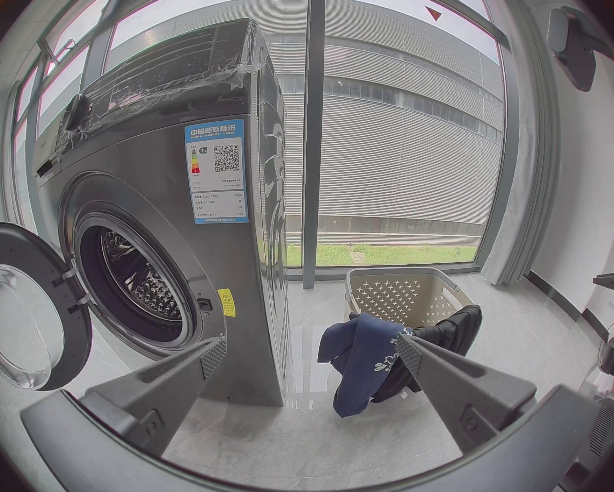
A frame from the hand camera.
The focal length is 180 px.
Operator: How much farther away does the spot at <372, 175> sit than the spot at <310, 339>?
Robot: 0.220 meters.
Operator: Tell me if the spot at <241, 320> is farther away than the spot at <384, 101>. True or false?
Robot: False.
Operator: Relative to the camera, is the spot at <212, 194> farther off than the spot at <234, 124>? True or false?
Robot: True.
Operator: How far does the camera sit from the spot at <278, 384>?
Robot: 0.373 meters.
